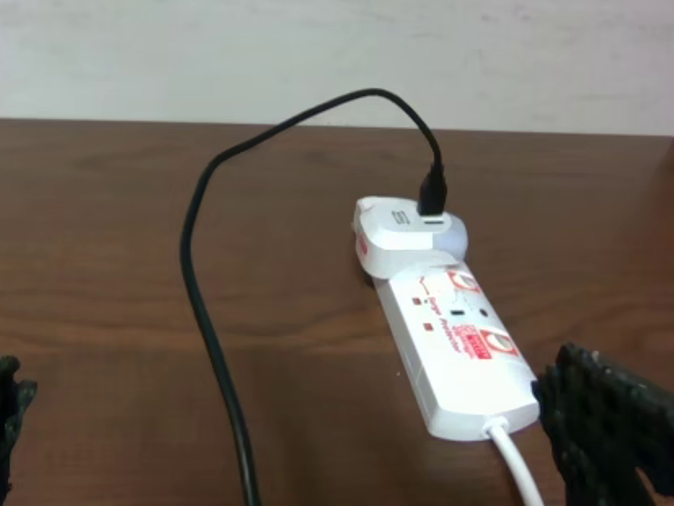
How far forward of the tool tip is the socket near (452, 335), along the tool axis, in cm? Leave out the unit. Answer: 17.2
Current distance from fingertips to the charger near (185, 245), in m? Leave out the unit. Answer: 0.316
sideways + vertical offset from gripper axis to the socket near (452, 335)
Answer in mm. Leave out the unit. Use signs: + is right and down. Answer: (104, 118)
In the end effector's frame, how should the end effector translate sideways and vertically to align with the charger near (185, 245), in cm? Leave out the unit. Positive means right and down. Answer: (-6.5, 12.2)
